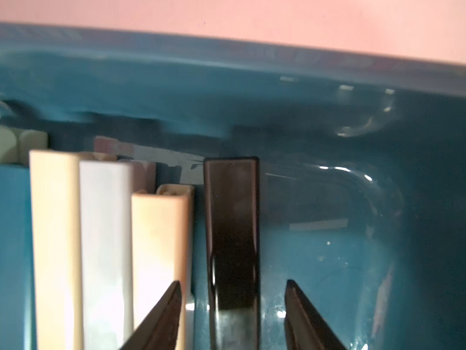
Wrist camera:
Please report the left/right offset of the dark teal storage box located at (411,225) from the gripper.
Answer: right by 94 mm
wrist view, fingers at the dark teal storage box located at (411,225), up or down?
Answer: up
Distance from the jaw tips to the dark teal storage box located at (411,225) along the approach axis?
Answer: 23 mm
